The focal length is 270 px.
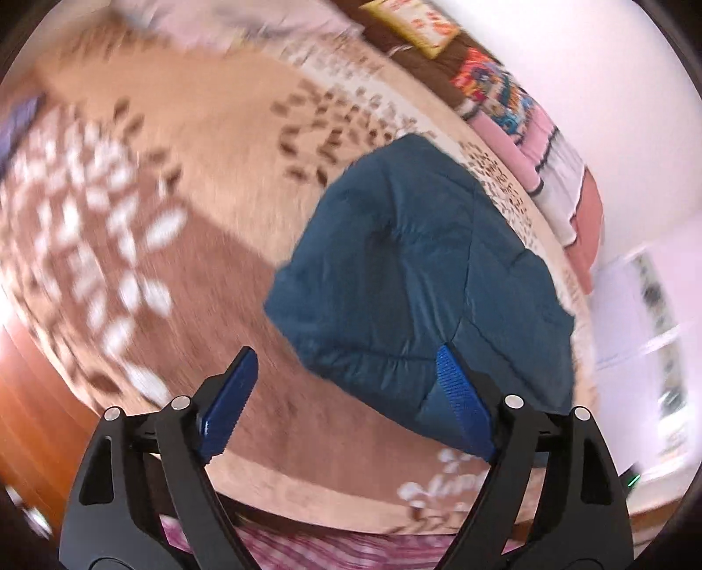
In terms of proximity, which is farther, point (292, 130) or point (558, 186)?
point (558, 186)

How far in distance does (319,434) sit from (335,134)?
1.109 ft

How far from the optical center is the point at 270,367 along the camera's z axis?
18.0 cm

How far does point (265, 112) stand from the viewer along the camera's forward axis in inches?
10.51

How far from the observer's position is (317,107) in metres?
0.324

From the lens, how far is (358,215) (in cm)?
18.8

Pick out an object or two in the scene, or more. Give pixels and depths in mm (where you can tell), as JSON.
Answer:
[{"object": "pillows", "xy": [518, 118], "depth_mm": 767}, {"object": "teal quilted garment", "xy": [417, 271]}, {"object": "bed blanket", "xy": [132, 227], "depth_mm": 153}]

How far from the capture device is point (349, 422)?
195mm

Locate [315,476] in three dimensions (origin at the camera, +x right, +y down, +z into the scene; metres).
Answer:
(-0.024, 0.152, 0.166)

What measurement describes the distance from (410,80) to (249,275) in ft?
2.723

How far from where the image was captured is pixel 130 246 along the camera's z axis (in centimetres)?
14.9

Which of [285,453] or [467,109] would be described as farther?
[467,109]

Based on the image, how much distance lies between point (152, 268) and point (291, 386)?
0.134m

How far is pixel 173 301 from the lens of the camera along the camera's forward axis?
0.158 m

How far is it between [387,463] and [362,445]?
35mm

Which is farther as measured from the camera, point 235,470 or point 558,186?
point 558,186

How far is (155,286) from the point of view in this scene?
0.154 metres

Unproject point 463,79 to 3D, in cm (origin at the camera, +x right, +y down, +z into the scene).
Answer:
(44.0, -76.1, 72.7)
